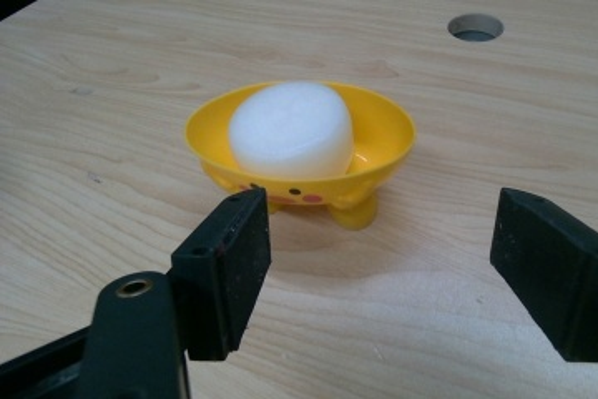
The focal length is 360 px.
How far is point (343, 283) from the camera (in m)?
0.195
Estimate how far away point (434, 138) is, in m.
0.253
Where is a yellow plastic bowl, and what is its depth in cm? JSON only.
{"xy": [382, 123], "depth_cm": 20.6}
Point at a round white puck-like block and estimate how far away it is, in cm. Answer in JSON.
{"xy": [289, 122], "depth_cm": 17.7}
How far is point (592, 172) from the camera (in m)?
0.223
